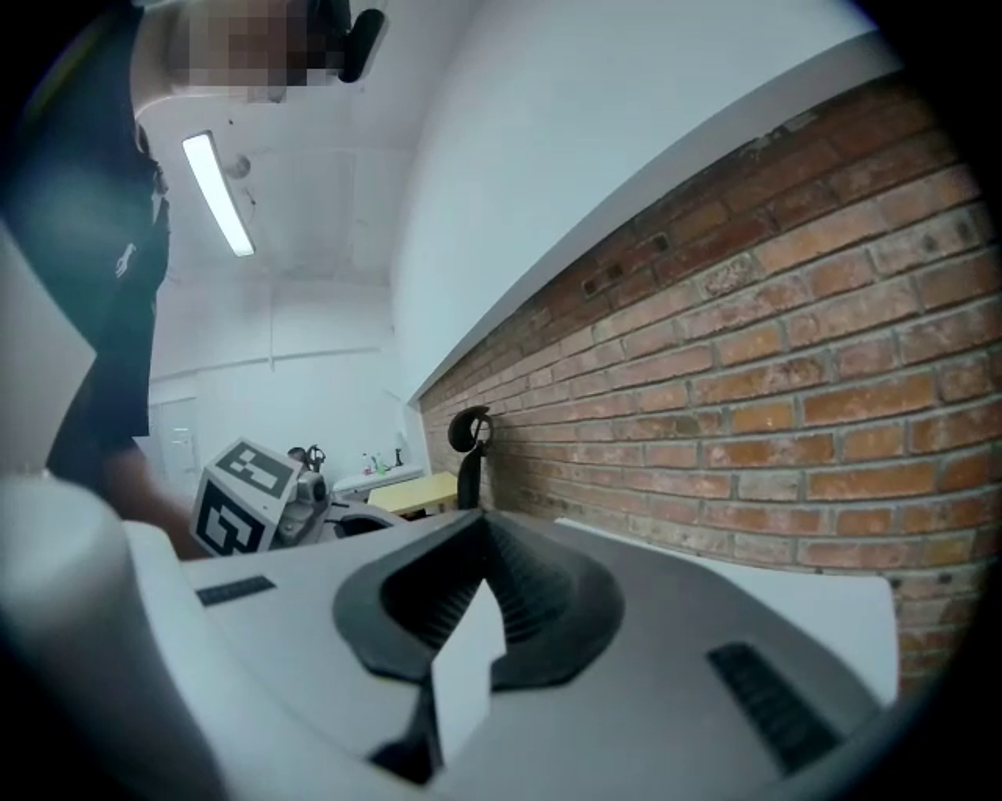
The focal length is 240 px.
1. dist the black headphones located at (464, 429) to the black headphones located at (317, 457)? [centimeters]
approx. 173.0cm
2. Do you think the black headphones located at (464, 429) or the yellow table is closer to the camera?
the black headphones
